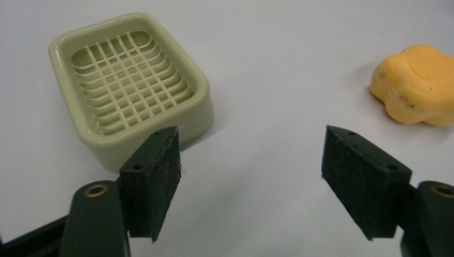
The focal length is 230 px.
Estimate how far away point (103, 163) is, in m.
0.144
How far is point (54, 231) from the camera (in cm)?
6.1
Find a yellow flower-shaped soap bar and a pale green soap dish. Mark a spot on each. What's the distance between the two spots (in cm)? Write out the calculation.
Yellow flower-shaped soap bar: at (411, 82), depth ≈ 15.8 cm
Pale green soap dish: at (134, 88), depth ≈ 17.3 cm
Offset in the image plane ≈ 19.6 cm
Depth offset = 17.3 - 15.8 = 1.5 cm
Straight-line distance = √(offset in the image plane² + depth offset²) = √(19.6² + 1.5²) = 19.7 cm
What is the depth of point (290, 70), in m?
0.209
